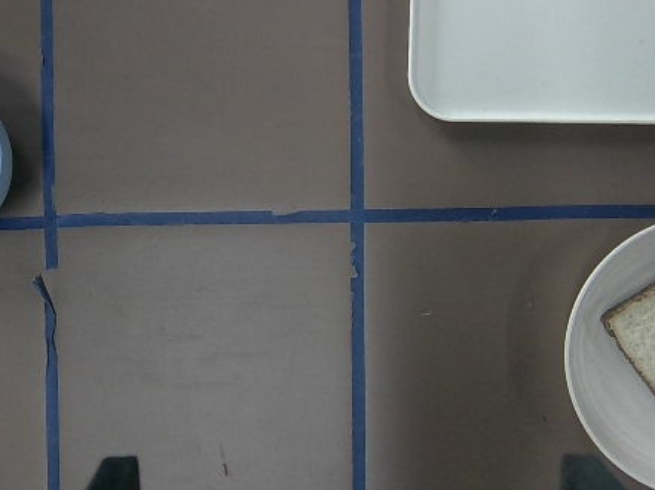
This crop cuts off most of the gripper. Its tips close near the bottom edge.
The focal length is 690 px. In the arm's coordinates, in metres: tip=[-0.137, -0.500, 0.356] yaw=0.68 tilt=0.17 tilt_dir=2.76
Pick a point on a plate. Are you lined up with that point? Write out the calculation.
Plate: pixel (624, 420)
Where the gripper would land: (352, 320)
Error right in the image ≈ 0.194 m
Error up in the image ≈ -0.076 m
Image right, in the arm's axes = (cos(yaw), sin(yaw)) = (cos(0.68), sin(0.68)) = (0.778, 0.629)
Image up, in the arm's axes = (-sin(yaw), cos(yaw)) = (-0.629, 0.778)
Move = error right × image right + error up × image up = 0.194 × (0.778, 0.629) + (-0.076) × (-0.629, 0.778) = (0.199, 0.063) m
New position = tip + move = (-0.137, -0.500) + (0.199, 0.063) = (0.062, -0.437) m
Distance to move = √(0.199² + 0.063²) = 0.209 m
Lined up (within 0.02 m)? 0.209 ≥ 0.02, so no
